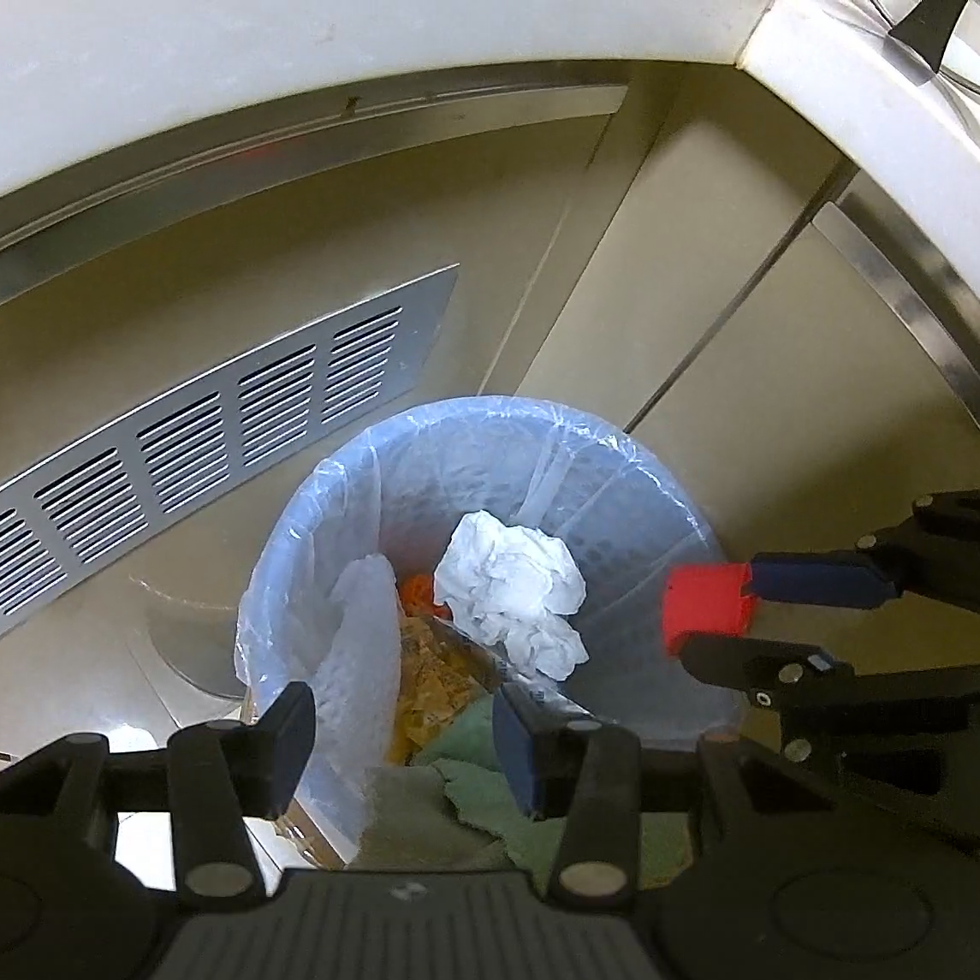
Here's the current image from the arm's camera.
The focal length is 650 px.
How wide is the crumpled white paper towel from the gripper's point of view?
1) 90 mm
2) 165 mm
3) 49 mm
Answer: 1) 90 mm
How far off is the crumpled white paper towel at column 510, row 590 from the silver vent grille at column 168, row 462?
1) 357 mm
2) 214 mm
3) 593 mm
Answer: 2) 214 mm
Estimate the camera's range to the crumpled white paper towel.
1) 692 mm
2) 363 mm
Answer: 2) 363 mm
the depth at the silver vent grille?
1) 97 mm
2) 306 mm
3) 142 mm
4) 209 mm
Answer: 4) 209 mm
